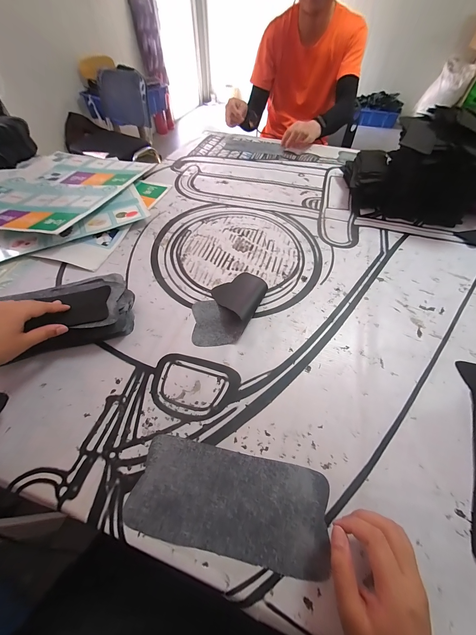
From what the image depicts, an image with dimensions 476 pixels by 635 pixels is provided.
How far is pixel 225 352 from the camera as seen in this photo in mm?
396

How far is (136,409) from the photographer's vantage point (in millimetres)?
344

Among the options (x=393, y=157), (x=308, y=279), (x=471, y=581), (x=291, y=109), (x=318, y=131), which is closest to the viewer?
(x=471, y=581)

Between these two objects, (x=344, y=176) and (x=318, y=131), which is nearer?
(x=344, y=176)

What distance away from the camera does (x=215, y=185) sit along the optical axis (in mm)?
730

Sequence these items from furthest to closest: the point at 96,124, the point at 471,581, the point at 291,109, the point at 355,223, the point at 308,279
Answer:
1. the point at 96,124
2. the point at 291,109
3. the point at 355,223
4. the point at 308,279
5. the point at 471,581

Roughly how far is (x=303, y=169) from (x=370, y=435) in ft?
2.637

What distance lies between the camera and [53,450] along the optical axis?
0.315m

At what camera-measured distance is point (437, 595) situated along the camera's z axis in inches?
9.48

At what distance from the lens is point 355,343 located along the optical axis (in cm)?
41.2

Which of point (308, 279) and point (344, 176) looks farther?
point (344, 176)

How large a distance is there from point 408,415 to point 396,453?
0.199ft

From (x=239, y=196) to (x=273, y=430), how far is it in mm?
627

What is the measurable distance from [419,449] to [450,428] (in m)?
0.064

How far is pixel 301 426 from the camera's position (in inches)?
13.13

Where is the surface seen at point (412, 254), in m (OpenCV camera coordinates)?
(0.401, -0.144, 0.547)

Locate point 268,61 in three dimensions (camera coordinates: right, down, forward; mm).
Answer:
(133, -1114, 1039)

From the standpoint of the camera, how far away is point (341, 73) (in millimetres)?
1018

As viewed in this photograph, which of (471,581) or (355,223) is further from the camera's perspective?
(355,223)

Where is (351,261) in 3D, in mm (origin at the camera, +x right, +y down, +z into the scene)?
(254, -125, 534)

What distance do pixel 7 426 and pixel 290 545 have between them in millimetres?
399

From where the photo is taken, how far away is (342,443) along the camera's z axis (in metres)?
0.322

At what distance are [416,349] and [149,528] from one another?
464mm
